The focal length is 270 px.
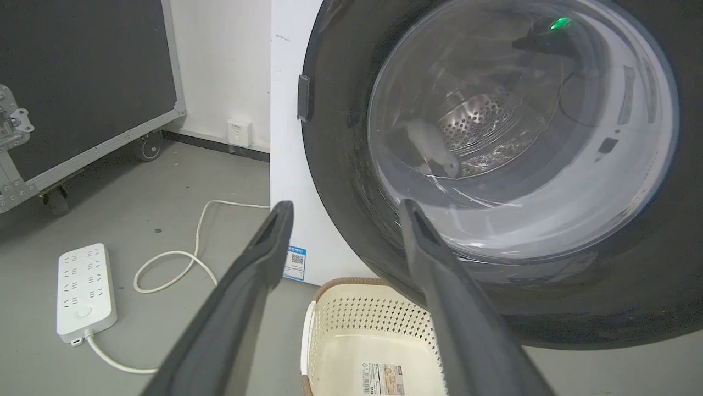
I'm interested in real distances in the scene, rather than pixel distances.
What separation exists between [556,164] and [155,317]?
0.81 m

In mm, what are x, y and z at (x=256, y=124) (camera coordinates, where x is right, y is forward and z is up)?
(-375, 1088, 273)

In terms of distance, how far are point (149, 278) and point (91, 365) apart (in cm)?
20.4

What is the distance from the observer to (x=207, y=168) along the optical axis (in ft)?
3.52

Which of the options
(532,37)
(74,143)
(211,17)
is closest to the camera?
(532,37)

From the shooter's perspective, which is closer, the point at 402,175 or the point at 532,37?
the point at 532,37

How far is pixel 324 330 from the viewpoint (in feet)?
1.81

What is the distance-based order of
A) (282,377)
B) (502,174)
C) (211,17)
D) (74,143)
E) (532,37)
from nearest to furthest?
(532,37) → (502,174) → (282,377) → (74,143) → (211,17)

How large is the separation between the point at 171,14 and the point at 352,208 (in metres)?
1.01

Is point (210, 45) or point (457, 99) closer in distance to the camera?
point (457, 99)

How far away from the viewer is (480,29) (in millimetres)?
337

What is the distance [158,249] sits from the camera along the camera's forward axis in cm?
71.1

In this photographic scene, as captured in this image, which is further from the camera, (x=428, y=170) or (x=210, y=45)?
(x=210, y=45)

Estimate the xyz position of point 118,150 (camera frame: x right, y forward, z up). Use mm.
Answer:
(-929, 1054, 168)

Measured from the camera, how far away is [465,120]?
0.41 meters

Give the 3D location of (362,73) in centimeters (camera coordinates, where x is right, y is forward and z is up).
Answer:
(1.8, 36.8, 16.2)

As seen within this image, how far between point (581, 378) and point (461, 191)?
546 millimetres

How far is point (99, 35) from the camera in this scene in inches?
27.07

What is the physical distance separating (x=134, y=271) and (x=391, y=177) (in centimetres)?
66.6

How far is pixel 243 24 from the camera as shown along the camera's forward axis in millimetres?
891

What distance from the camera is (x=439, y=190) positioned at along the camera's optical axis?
0.47m

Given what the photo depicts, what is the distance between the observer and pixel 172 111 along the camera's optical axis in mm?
1041

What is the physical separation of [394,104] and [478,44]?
0.14 metres
